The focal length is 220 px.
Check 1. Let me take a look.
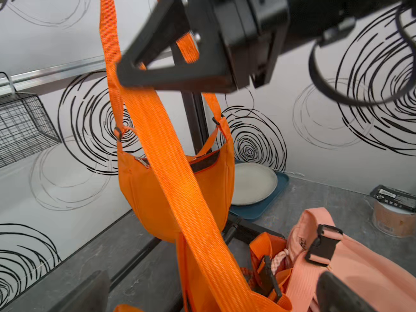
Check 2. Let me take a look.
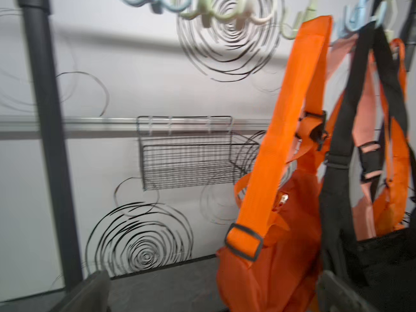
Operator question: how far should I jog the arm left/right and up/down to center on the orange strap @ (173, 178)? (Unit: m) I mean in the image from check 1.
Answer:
Move the gripper 0.028 m left and 0.006 m up.
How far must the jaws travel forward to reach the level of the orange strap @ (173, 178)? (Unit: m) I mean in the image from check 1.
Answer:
I'd say 0.068 m.
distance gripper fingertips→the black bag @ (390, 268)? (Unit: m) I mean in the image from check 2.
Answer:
About 0.380 m straight-line.
